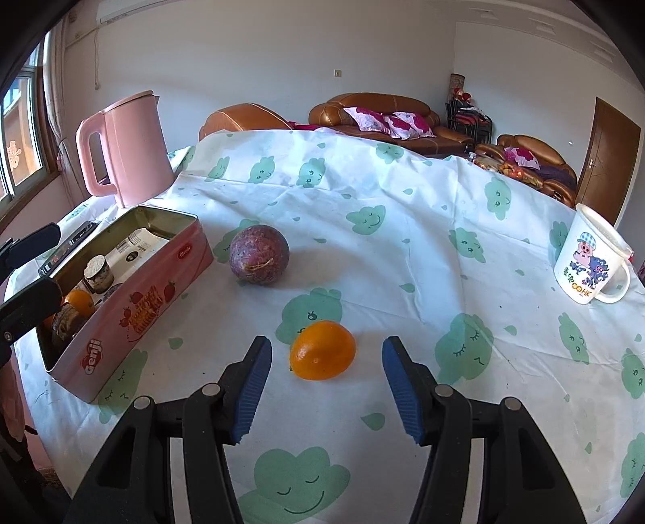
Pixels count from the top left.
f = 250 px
Q1. What's the distance to pixel column 269, row 386 from the camera position in centimeters? Return JSON.
A1. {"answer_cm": 14.3}

Q2. Which is further off, pixel column 435, row 191 or pixel column 295, row 71? Return JSON.
A2. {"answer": "pixel column 295, row 71"}

Q3. Say the depth of pixel column 273, row 290. Use centimeters. Return JSON.
A3. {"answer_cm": 20.2}

Q4. Find the distance between pixel column 303, row 239 and the camera. Use centimeters. Return JSON.
A4. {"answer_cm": 25.3}

Q5. Please tell me the depth of pixel column 237, row 129 as seen from the camera. Use centimeters. Return JSON.
A5. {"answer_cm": 108.8}

Q6. What's the straight distance from pixel column 303, row 239 over to pixel column 435, row 191 in centimeters? Return JSON.
A6. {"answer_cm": 19.8}

Q7. From this vantage point, how far off is pixel column 221, row 171 in centimeters? Return JSON.
A7. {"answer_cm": 39.9}

